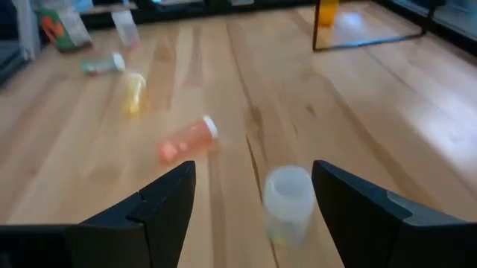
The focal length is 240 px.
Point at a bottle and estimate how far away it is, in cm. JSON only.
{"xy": [189, 140], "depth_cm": 25.3}
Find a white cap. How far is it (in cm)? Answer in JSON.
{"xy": [212, 129], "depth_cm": 25.5}
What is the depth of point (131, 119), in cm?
29.8
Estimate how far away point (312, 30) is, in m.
0.46
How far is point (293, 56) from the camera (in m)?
0.39
